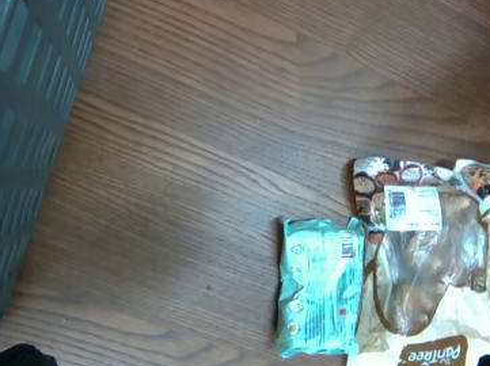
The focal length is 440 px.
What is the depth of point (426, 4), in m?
0.413
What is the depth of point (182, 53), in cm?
37.2
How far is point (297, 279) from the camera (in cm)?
37.9
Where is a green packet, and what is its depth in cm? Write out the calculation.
Location: (323, 244)
Edges: (318, 353), (323, 220)
Apparent size = √((323 - 318)² + (353 - 220)²) = 133 px
Actual size ≈ 11.4 cm
Depth = focal length × actual size / apparent size = 440 × 11.4 / 133 = 37.7 cm
